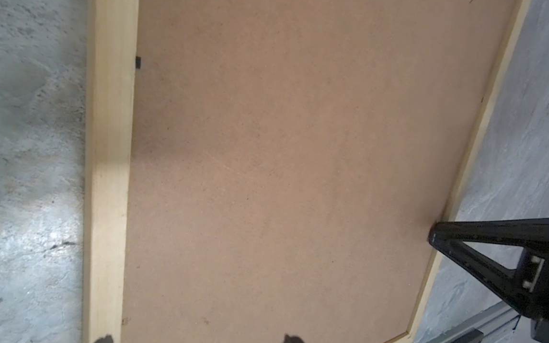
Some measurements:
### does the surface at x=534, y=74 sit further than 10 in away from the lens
yes

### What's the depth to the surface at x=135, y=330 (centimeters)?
15.5 cm

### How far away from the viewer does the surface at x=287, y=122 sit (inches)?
7.2 in

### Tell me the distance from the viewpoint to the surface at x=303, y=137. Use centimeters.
19.5 cm

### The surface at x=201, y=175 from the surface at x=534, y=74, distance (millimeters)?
419 mm

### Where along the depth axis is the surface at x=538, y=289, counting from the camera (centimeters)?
29.5 cm

